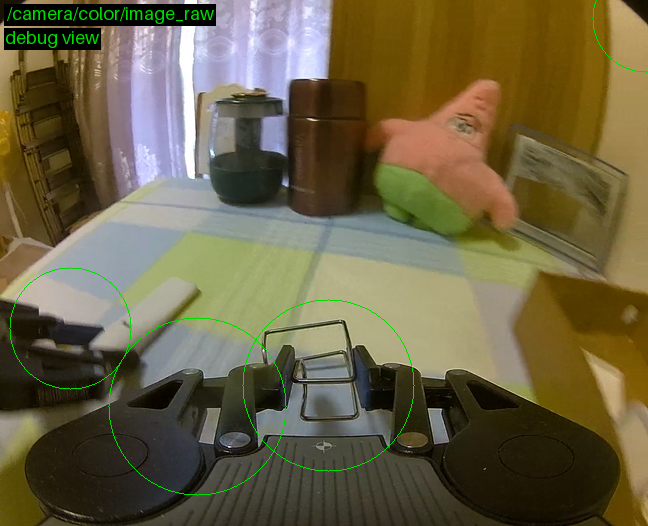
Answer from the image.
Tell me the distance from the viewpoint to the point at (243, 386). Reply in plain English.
I'd estimate 8.1 centimetres.
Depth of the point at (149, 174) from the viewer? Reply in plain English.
The point at (149, 174) sits about 142.9 centimetres away.
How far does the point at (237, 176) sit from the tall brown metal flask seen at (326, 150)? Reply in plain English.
Looks like 13.3 centimetres.
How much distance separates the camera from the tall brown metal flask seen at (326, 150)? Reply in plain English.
Estimated at 37.0 centimetres.
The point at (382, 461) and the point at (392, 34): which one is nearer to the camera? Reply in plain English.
The point at (382, 461) is the nearer one.
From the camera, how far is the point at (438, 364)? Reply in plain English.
Estimated at 21.6 centimetres.
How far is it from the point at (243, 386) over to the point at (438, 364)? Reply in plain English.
Somewhere around 17.9 centimetres.
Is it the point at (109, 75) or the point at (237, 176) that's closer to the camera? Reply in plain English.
Closer: the point at (237, 176)
